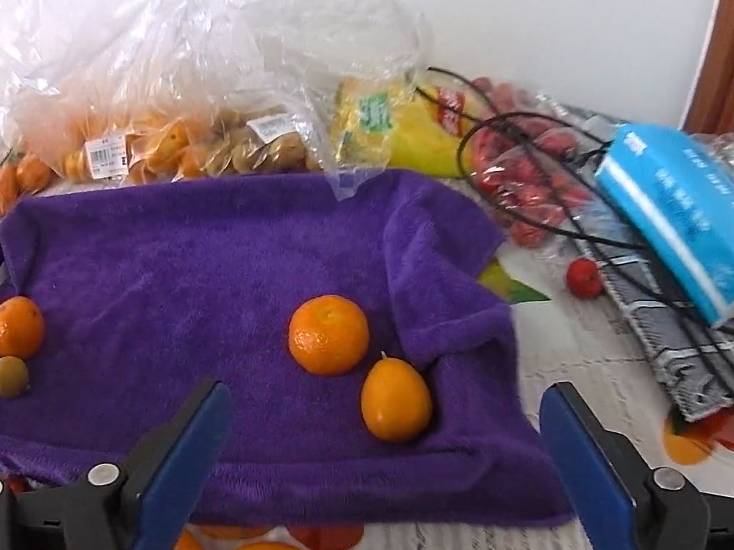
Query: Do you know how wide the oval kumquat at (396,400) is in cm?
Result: 3 centimeters.
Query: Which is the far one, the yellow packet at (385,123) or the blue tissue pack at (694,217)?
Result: The yellow packet.
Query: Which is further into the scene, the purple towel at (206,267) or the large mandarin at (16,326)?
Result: The purple towel.
